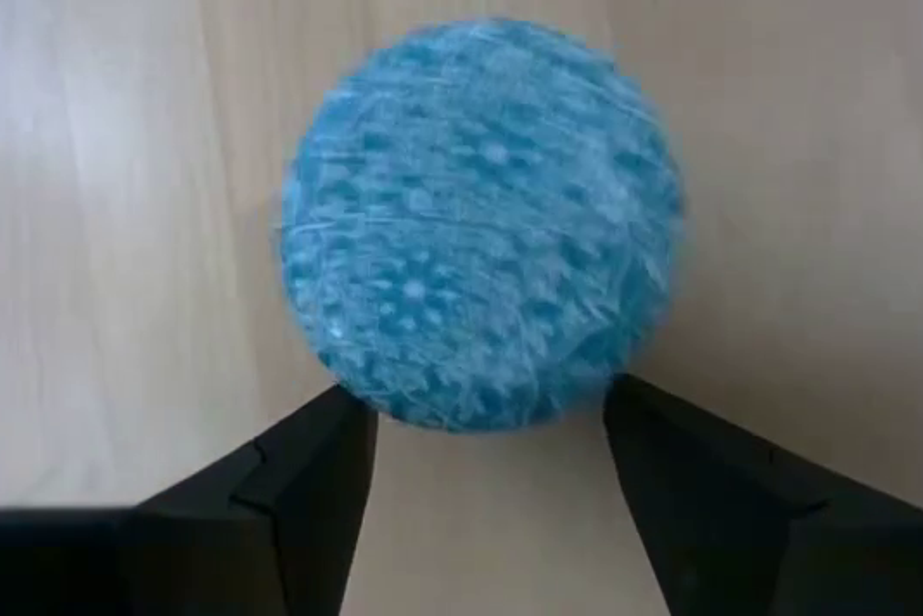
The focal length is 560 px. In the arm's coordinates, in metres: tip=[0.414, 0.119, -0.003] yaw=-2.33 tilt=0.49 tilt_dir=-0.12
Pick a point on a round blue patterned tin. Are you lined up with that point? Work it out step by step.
Round blue patterned tin: pixel (483, 269)
Spot straight below the gripper: (501, 398)
Error right in the image ≈ 0.006 m, after correcting for the viewing angle (in raw pixels, the point is left of the landing spot)
Error up in the image ≈ 0.021 m
Image right, in the arm's axes = (cos(yaw), sin(yaw)) = (cos(-2.33), sin(-2.33)) = (-0.688, -0.725)
Image up, in the arm's axes = (-sin(yaw), cos(yaw)) = (0.725, -0.688)
Move = error right · image right + error up · image up = 0.006 · (-0.688, -0.725) + 0.021 · (0.725, -0.688) = (0.011, -0.019) m
Goal = tip + move = (0.414, 0.119) + (0.011, -0.019) = (0.425, 0.100) m
Distance to move = √(0.011² + (-0.019)²) = 0.022 m
Lined up (within 0.02 m)? 0.022 ≥ 0.02, so no
